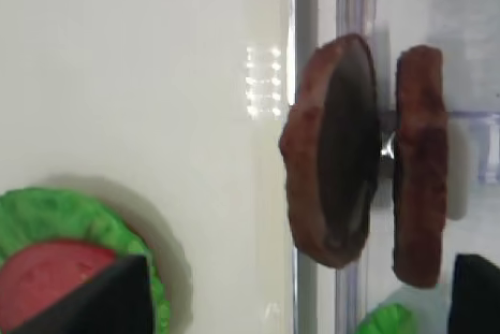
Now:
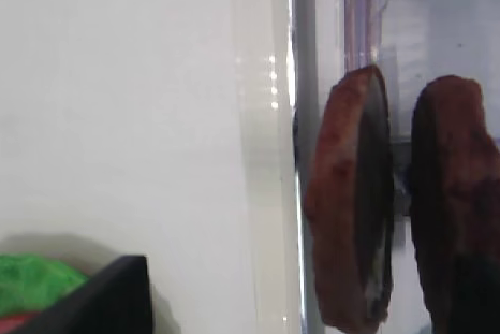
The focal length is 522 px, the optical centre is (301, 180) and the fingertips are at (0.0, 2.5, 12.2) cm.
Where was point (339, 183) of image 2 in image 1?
[307, 126]
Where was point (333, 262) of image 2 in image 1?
[300, 191]
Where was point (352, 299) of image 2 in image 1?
[315, 224]
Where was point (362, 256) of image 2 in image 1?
[325, 189]
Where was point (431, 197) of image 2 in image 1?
[396, 150]
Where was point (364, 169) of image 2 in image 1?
[336, 120]
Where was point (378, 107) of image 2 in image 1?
[362, 73]
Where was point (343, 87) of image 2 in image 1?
[324, 49]
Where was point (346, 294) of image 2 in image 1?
[310, 220]
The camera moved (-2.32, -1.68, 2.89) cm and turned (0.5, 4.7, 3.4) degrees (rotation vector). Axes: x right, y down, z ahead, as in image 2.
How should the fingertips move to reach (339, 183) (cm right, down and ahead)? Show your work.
In image 1: (307, 126)
Lens distortion: small
Without the rotation = (307, 126) rotated by (-0.5, -4.7, -3.4) degrees = (261, 131)
Disparity in x = 261 - 339 = -78 px
Pixels from centre = 261 - 301 = -40 px
Depth = (focal length * move right - pixels from centre * move ahead) / disparity = (522 * (-2.32) - (-40) * 2.89) / (-78) = (-1211.04 - (-115.6)) / (-78) = -1095.44 / (-78) = 14.0 cm
Right of the camera = (x - centre x) * depth / focal length = (339 - 301) * 14.0 / 522 = 1.0 cm
Down from the camera = (y - centre y) * depth / focal length = (183 - 180) * 14.0 / 522 = 0.1 cm
Offset = (right, down, depth) - fingertips = (1.0, 0.1, 14.0) - (0.0, 2.5, 12.2) = (1.0, -2.4, 1.8) cm
Between the fingers? no
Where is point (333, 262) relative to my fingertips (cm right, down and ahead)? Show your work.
In image 1: (300, 191)
Lens distortion: small
Without the rotation = (300, 191) rotated by (-0.5, -4.7, -3.4) degrees = (258, 197)
Disparity in x = 258 - 333 = -75 px
Pixels from centre = 258 - 301 = -43 px
Depth = (focal length * move right - pixels from centre * move ahead) / disparity = (522 * (-2.32) - (-43) * 2.89) / (-75) = (-1211.04 - (-124.27)) / (-75) = -1086.77 / (-75) = 14.5 cm
Right of the camera = (x - centre x) * depth / focal length = (333 - 301) * 14.5 / 522 = 0.9 cm
Down from the camera = (y - centre y) * depth / focal length = (262 - 180) * 14.5 / 522 = 2.3 cm
Offset = (right, down, depth) - fingertips = (0.9, 2.3, 14.5) - (0.0, 2.5, 12.2) = (0.9, -0.2, 2.3) cm
Between the fingers? no
